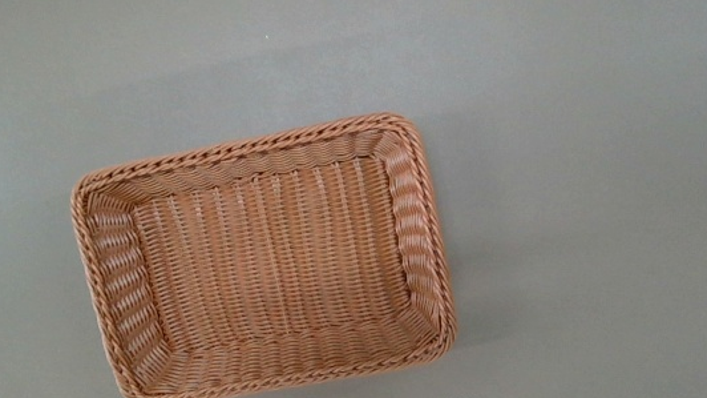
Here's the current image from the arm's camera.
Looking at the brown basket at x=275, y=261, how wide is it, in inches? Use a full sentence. The brown basket at x=275, y=261 has a width of 9.4 in.
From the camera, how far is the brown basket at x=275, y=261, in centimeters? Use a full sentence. The camera sees the brown basket at x=275, y=261 at a depth of 54.7 cm.
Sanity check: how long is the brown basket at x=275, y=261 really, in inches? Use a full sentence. The length of the brown basket at x=275, y=261 is about 13.3 in.
